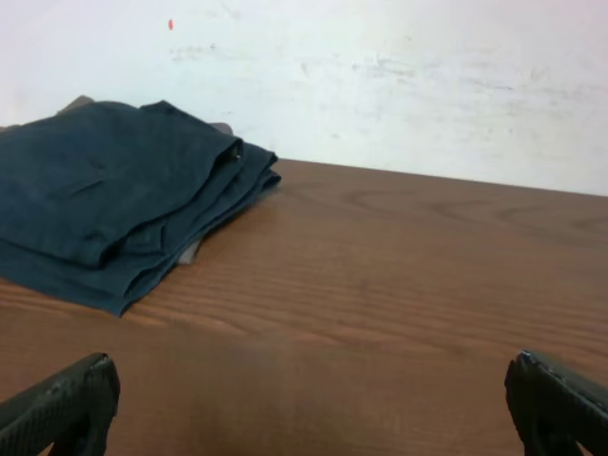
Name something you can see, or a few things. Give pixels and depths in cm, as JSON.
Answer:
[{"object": "white wall", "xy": [438, 76], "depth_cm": 53.5}]

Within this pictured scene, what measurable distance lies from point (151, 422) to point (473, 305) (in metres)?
0.28

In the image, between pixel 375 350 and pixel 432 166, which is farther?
pixel 432 166

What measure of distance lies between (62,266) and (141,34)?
1.107 feet

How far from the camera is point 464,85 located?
0.54 metres

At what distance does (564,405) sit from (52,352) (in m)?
0.31

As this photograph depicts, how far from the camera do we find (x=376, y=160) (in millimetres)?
603

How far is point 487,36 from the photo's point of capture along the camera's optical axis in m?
0.51

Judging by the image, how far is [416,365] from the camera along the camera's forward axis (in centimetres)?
30.6

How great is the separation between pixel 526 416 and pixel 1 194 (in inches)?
16.73

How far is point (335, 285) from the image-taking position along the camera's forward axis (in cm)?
37.7

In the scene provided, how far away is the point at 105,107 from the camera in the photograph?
0.49 metres

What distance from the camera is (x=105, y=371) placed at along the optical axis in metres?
0.09

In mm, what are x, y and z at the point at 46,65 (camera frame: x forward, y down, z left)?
(559, -220, 347)

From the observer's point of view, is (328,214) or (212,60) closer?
(328,214)

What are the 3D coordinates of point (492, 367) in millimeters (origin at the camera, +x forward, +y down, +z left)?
(310, 107, -145)

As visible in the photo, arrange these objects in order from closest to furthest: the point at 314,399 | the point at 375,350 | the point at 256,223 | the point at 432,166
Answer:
1. the point at 314,399
2. the point at 375,350
3. the point at 256,223
4. the point at 432,166

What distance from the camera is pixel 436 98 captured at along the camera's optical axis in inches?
21.63
